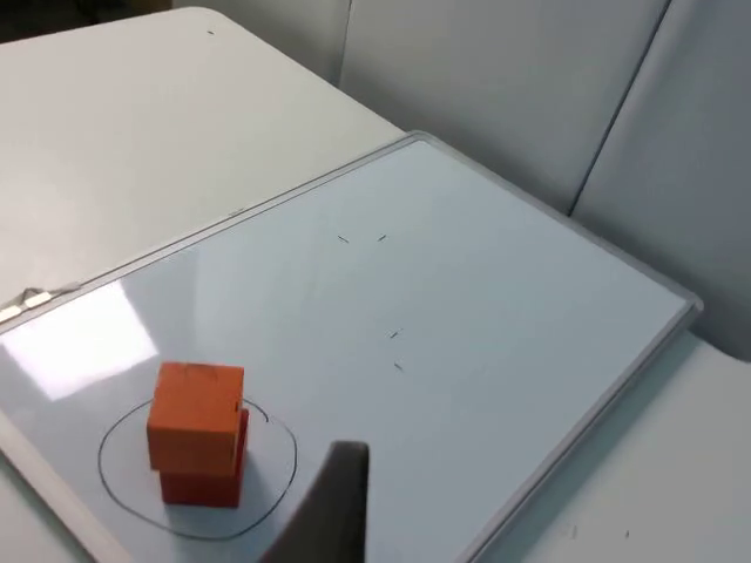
Compared to the orange cube seen at (x=194, y=416), is the whiteboard seen at (x=405, y=307) more to the left or to the right in this photo?
Answer: right
Answer down or up: on screen, which way is the orange cube seen at (x=194, y=416) from the whiteboard seen at (x=405, y=307)?
Answer: down
Do you think the orange cube seen at (x=194, y=416) is too wide for the gripper fingers if they open to 0.02 m?
Answer: yep
versus the whiteboard seen at (x=405, y=307), is the orange cube seen at (x=194, y=416) farther or closer in camera depth?
Answer: closer
